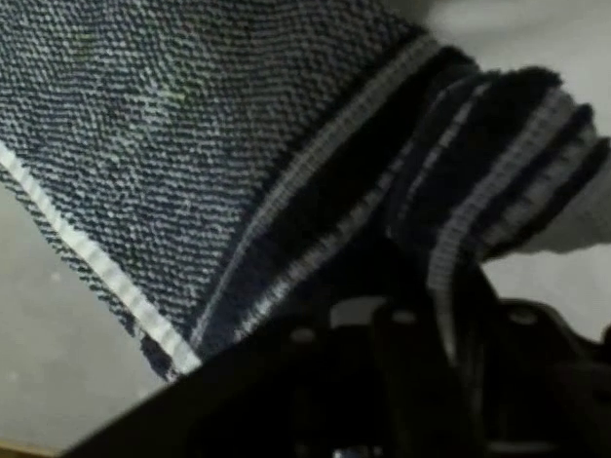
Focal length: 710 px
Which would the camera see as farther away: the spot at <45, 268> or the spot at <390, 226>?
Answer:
the spot at <45, 268>
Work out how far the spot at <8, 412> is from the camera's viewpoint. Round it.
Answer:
about 40 cm
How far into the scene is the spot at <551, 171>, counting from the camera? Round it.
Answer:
about 15 cm
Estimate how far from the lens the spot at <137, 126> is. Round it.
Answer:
about 17 cm
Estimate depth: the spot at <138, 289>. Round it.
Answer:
about 17 cm
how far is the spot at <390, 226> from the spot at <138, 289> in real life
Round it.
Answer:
about 6 cm
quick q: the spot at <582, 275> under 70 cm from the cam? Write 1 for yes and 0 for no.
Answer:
1
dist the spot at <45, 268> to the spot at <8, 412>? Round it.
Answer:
about 10 cm
